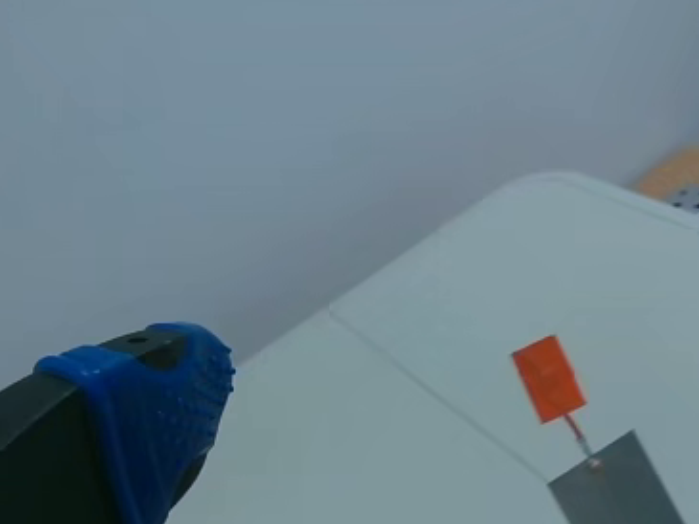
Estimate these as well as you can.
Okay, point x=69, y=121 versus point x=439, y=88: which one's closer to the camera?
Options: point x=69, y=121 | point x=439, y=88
point x=69, y=121

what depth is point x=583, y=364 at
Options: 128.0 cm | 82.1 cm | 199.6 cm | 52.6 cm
52.6 cm

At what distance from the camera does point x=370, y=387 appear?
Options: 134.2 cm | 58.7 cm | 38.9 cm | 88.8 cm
58.7 cm

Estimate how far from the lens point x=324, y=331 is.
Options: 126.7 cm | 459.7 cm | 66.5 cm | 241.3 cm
66.5 cm

